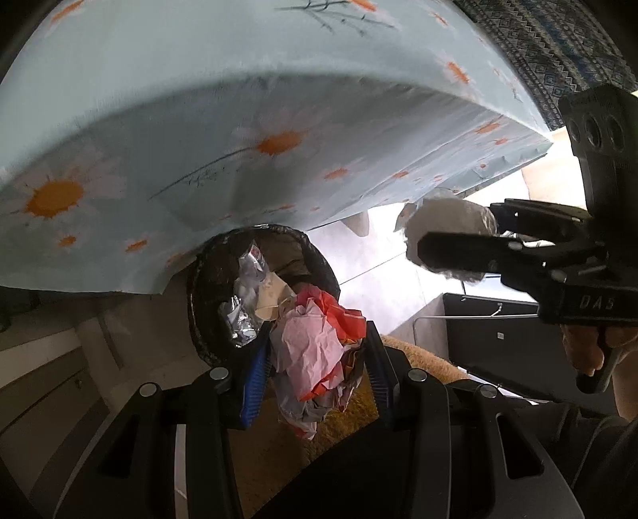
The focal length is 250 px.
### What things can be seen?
A flowered light blue cloth, a bin with a black liner, crumpled pink and red material, shiny silver wrapping, black grippers, a hand and a tiled floor.

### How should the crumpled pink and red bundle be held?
Grip it firmly enough that no loose pieces slip out, and let go only once it is over the opening.

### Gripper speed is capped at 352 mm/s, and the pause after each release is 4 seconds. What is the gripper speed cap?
The gripper speed is capped at 352 mm/s.

### in the picture how much farther away the black-lined trash bin near [207, 303] is than the light blue daisy tablecloth near [239, 119]
roughly 31.5 centimeters

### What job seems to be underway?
Throwing away crumpled trash.

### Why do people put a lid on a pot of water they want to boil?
A lid keeps heat in, so the water boils sooner.

